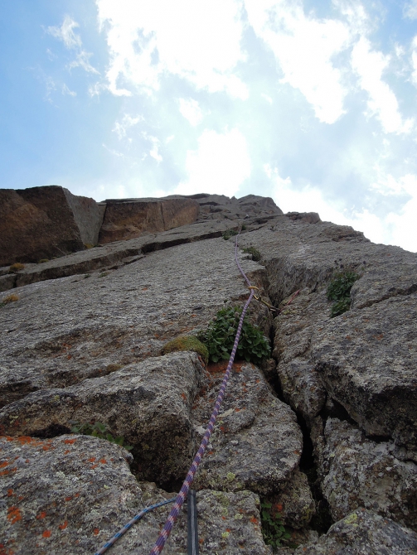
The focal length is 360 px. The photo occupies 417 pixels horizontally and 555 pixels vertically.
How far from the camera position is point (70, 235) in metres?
22.2

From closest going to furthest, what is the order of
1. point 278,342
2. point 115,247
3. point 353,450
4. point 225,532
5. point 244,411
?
point 225,532 → point 353,450 → point 244,411 → point 278,342 → point 115,247

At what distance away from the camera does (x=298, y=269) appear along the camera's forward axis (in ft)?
34.4

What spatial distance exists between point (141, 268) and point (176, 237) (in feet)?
20.5

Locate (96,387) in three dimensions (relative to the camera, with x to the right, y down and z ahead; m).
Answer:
(-1.62, 1.59, 5.24)

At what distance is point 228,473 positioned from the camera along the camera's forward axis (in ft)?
13.8

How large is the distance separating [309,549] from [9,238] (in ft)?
72.8

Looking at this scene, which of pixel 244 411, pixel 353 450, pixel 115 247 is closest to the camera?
pixel 353 450

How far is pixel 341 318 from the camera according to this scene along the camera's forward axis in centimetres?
616

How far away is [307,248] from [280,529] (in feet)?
34.9

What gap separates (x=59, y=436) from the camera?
4.43m

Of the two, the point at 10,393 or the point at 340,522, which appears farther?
the point at 10,393

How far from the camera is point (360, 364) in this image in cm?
461

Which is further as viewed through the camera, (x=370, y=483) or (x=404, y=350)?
(x=404, y=350)

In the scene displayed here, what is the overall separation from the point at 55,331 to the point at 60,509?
5418 mm

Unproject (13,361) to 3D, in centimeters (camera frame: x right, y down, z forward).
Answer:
(-372, 161, 691)

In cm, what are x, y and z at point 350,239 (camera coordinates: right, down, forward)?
(535, -142, 1366)

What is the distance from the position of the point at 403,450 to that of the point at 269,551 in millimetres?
1681

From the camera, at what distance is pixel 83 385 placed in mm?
5453

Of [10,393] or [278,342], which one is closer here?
[10,393]

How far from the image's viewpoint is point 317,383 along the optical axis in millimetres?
5223

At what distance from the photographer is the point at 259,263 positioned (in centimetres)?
1339

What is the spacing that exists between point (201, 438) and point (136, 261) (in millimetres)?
13648
